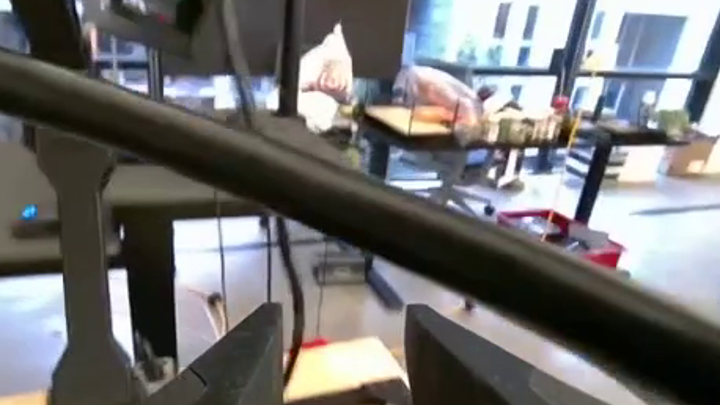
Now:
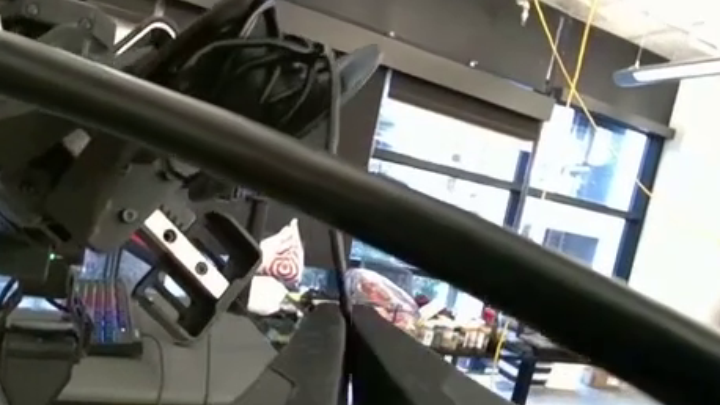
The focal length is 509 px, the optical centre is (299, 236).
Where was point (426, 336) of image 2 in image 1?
[491, 132]
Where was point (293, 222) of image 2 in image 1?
[337, 27]
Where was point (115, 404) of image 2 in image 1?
[175, 205]
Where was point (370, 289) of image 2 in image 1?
[427, 88]
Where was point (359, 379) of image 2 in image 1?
on the gripper
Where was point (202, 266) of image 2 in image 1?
moved
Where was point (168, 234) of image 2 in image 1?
moved
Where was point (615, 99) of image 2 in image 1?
out of view
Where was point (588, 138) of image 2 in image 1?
out of view
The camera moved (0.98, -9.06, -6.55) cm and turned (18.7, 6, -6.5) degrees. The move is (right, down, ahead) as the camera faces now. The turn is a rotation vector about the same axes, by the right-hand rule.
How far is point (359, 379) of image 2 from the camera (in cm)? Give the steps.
In image 1: it moves with the camera, so can't triangulate
Estimated depth: about 9.3 cm
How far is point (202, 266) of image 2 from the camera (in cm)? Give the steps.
In image 1: it moved, so can't triangulate
Estimated depth: about 21.6 cm
